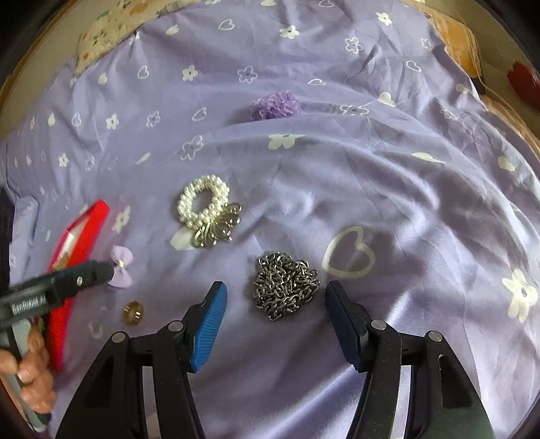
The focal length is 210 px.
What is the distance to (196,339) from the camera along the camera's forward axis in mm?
71

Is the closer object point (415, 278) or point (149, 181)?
point (415, 278)

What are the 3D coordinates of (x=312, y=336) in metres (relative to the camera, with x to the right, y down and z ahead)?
(0.020, 0.054, 0.097)

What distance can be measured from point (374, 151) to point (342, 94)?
21.8cm

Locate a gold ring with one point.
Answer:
(133, 312)

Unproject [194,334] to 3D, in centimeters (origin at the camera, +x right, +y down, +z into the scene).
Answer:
(-3.2, 4.1, 7.3)

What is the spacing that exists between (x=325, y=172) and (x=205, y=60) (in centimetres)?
42.1

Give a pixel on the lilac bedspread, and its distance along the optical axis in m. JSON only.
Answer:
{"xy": [387, 188], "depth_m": 0.145}

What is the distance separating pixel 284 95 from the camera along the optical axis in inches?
9.96

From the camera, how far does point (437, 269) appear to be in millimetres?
87

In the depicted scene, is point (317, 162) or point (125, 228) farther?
point (125, 228)

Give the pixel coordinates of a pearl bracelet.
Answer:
(202, 202)

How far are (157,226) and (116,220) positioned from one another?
0.11 metres

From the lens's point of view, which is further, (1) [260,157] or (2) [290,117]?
(2) [290,117]

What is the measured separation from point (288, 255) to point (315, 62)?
16.67 inches

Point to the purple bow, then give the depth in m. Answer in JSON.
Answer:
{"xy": [122, 266], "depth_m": 0.163}

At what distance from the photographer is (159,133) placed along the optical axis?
1.192 ft

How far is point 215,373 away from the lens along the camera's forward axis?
0.09m

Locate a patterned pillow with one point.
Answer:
[111,30]

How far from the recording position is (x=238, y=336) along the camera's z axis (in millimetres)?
109

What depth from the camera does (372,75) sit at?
0.30 m

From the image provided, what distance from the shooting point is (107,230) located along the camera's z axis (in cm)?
23.7
